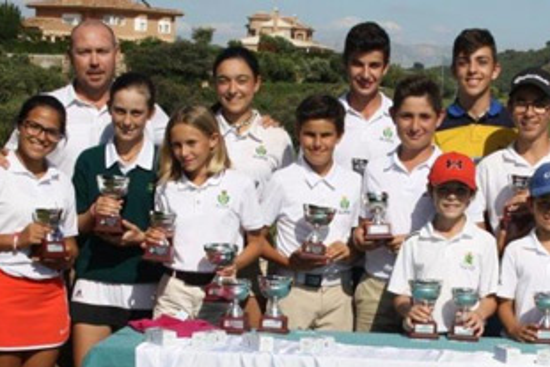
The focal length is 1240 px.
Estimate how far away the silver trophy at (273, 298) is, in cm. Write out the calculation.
Edge pixels: (275, 274), (271, 333)
Real size ≈ 25.9 cm
Size in pixels = sqrt((275 - 271)^2 + (333 - 274)^2) = 59 px
Depth = focal length * real size / size in pixels = 1240 * 25.9 / 59 = 544.3 cm
